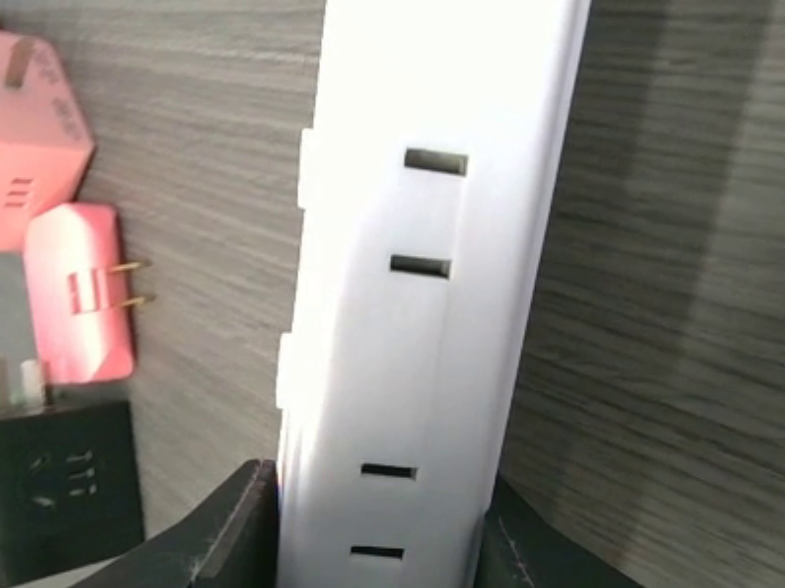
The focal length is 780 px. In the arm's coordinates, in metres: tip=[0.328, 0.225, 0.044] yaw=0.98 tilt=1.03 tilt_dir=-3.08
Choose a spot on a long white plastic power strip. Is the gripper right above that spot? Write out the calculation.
Long white plastic power strip: pixel (456, 14)
Where the gripper would land: (480, 458)
Offset right in the picture ~ 0.043 m, ignoring height (the point only appears left of the landing spot because of the viewpoint)
Offset up in the picture ~ 0.069 m
Picture right, in the arm's axes = (cos(yaw), sin(yaw)) = (cos(0.98), sin(0.98)) = (0.557, 0.830)
Picture up, in the arm's axes = (-sin(yaw), cos(yaw)) = (-0.830, 0.557)
Move = offset right * picture right + offset up * picture up = 0.043 * (0.557, 0.830) + 0.069 * (-0.830, 0.557) = (-0.033, 0.074) m
Goal = tip + move = (0.328, 0.225) + (-0.033, 0.074) = (0.295, 0.299) m
Distance to move = sqrt((-0.033)**2 + 0.074**2) = 0.081 m
Lined up (within 0.02 m)? 0.081 >= 0.02, so no
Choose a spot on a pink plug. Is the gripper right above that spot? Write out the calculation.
Pink plug: pixel (75, 271)
Where the gripper would land: (480, 458)
Offset right in the picture ~ -0.172 m
Offset up in the picture ~ 0.043 m
Picture right, in the arm's axes = (cos(yaw), sin(yaw)) = (cos(0.98), sin(0.98)) = (0.557, 0.830)
Picture up, in the arm's axes = (-sin(yaw), cos(yaw)) = (-0.830, 0.557)
Move = offset right * picture right + offset up * picture up = -0.172 * (0.557, 0.830) + 0.043 * (-0.830, 0.557) = (-0.131, -0.119) m
Goal = tip + move = (0.328, 0.225) + (-0.131, -0.119) = (0.197, 0.106) m
Distance to move = sqrt((-0.131)**2 + (-0.119)**2) = 0.177 m
Lined up (within 0.02 m)? 0.177 >= 0.02, so no
